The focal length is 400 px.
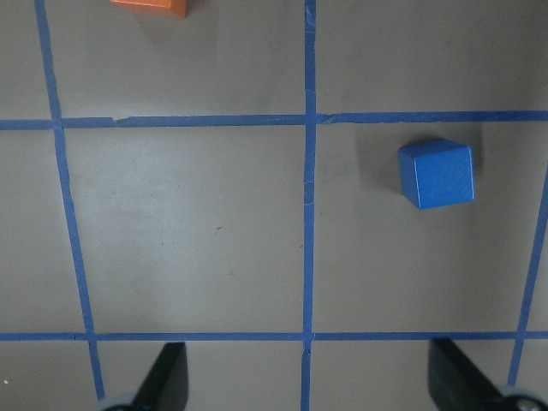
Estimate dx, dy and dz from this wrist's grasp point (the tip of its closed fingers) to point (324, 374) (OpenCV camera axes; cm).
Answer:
(4.4, 13.8, 30.1)

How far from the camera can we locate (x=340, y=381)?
463 mm

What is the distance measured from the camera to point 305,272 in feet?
1.395

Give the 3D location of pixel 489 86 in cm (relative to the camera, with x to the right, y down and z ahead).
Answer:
(19.8, -11.0, 36.9)

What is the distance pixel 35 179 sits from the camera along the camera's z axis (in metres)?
0.401

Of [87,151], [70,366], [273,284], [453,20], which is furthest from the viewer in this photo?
[70,366]

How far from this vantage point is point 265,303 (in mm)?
436

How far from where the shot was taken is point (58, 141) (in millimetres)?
390

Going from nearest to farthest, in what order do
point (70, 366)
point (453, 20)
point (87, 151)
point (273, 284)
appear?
point (453, 20) → point (87, 151) → point (273, 284) → point (70, 366)

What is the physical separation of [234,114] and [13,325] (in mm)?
349

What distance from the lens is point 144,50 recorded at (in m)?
0.366

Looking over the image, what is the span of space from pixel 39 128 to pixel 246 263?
9.60 inches

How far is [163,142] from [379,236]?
23.7 centimetres

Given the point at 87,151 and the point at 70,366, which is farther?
the point at 70,366

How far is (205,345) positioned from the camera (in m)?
0.452

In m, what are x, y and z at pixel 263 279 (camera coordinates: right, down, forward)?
(-0.013, 0.080, 0.428)

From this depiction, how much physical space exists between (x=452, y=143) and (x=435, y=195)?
5.2 centimetres

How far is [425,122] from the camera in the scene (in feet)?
1.243

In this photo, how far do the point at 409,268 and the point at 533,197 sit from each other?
14.0cm

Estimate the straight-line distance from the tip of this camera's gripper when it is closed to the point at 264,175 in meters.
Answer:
0.253

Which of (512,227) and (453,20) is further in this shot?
(512,227)

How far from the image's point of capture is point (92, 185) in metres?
0.402

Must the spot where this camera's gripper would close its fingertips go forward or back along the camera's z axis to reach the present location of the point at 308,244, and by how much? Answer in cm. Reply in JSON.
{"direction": "forward", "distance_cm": 25.6}

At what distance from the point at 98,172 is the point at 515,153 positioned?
410mm

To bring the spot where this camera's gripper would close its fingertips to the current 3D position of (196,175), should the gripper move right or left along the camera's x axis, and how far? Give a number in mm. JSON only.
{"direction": "left", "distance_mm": 91}

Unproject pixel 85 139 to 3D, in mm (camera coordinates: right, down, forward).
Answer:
(-186, -65, 389)
